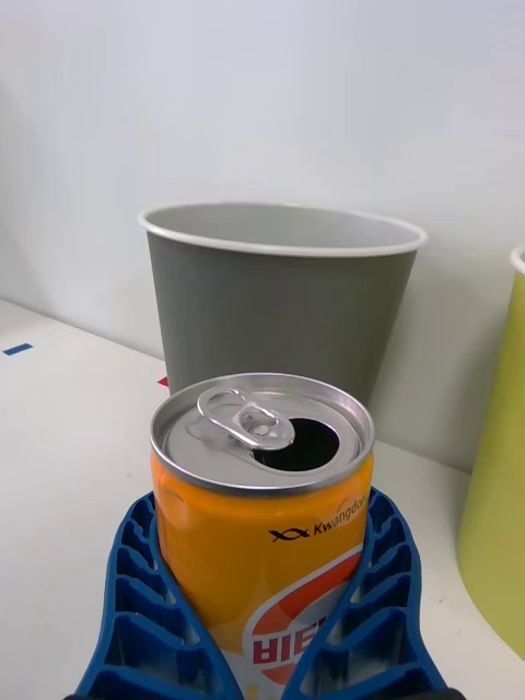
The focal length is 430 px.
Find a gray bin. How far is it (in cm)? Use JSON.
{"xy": [333, 298], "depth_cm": 25.5}
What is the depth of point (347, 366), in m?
0.29
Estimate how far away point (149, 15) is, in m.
0.42
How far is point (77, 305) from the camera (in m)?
0.67
